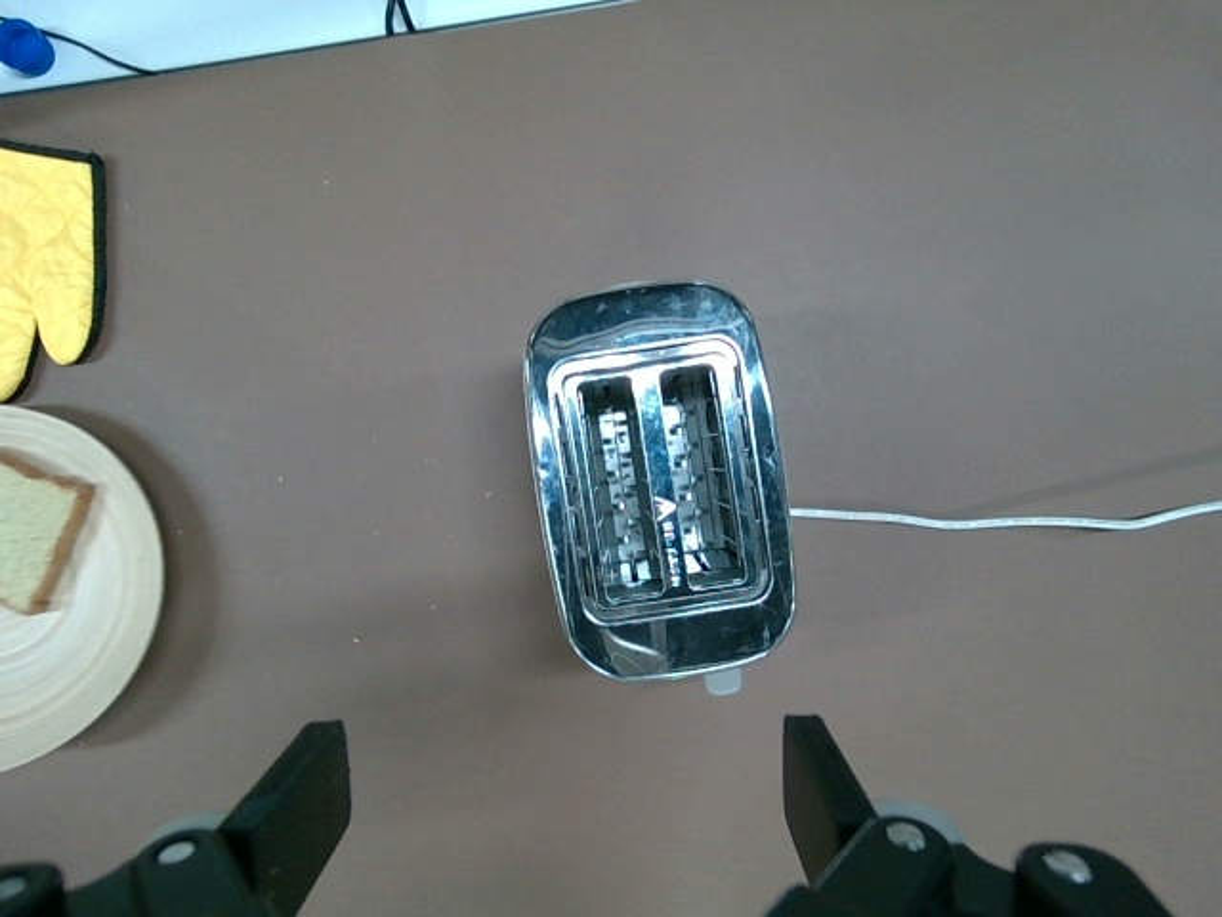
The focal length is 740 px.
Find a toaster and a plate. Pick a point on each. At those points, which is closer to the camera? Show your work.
Toaster: at (659, 480), depth ~ 46.0 cm
Plate: at (77, 633), depth ~ 62.6 cm
Compare the depths: 46.0 < 62.6
Answer: toaster
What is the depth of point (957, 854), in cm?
10.3
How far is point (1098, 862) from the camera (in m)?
0.095
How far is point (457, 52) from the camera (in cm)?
64.4
